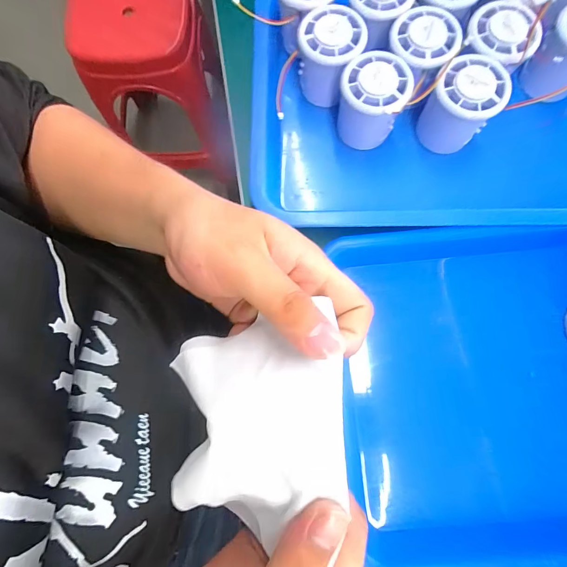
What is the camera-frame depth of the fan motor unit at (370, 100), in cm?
27.4
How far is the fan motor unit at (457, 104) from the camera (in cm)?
26.9
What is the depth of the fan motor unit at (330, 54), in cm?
28.4
